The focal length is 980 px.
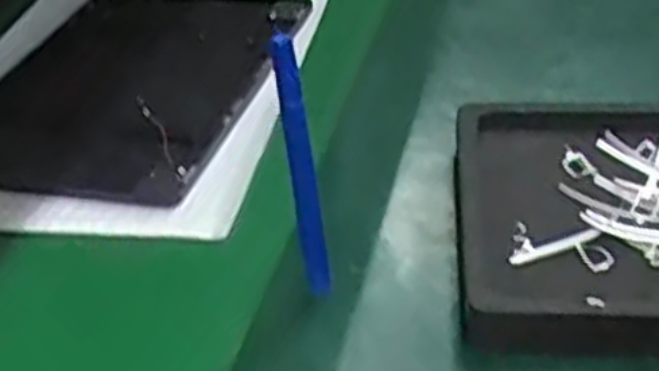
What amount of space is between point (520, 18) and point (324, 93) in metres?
0.13

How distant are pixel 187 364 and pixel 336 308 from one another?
0.305 ft

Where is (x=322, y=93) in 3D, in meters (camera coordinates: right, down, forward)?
(-0.004, -0.054, 0.575)

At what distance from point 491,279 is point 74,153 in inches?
9.91

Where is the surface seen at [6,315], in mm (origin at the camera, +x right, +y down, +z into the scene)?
(-150, 60, 455)

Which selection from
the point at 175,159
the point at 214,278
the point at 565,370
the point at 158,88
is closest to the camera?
the point at 565,370

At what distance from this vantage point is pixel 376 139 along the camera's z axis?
1.710 feet

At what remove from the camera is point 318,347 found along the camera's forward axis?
0.38 metres

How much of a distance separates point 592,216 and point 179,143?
8.70 inches

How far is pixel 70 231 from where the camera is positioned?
1.494ft

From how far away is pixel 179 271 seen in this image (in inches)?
17.57

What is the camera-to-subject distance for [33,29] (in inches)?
25.49

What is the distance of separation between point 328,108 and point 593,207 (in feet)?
0.60

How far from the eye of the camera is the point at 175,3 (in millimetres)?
650

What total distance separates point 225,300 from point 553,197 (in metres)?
0.15

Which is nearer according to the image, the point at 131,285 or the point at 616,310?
the point at 616,310

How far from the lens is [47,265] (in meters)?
0.46

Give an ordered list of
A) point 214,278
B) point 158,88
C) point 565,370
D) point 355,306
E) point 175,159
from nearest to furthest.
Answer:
point 565,370 < point 355,306 < point 214,278 < point 175,159 < point 158,88

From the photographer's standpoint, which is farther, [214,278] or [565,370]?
[214,278]

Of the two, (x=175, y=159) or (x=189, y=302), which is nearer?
(x=189, y=302)

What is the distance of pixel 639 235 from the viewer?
0.40m

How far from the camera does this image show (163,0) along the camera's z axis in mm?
658

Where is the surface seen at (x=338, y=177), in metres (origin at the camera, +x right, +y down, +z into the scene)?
(0.005, -0.004, 0.500)
